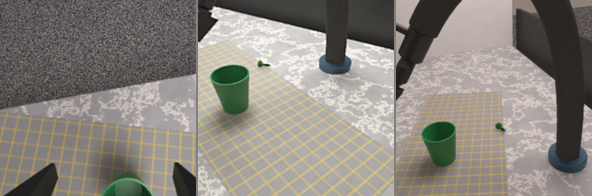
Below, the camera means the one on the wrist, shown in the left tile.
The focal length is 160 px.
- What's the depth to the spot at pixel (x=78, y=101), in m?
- About 0.344 m from the camera.
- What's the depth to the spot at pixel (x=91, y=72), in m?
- About 1.053 m from the camera.
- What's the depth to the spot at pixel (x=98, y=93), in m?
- About 0.339 m from the camera.
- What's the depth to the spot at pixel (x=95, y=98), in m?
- About 0.338 m from the camera.
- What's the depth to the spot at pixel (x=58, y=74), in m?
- About 1.093 m from the camera.
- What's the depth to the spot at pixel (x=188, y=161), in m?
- About 0.271 m from the camera.
